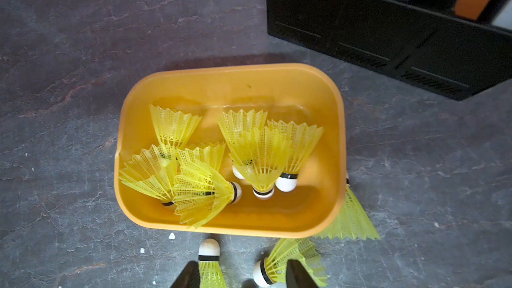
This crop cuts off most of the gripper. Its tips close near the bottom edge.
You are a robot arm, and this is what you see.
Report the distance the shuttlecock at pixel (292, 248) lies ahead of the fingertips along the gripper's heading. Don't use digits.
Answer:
Eight centimetres
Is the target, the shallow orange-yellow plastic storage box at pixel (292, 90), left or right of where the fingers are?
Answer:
Right
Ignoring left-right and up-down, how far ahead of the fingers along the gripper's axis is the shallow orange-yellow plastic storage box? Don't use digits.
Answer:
Eighteen centimetres
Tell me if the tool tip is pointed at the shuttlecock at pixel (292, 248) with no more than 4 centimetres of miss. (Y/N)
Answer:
N
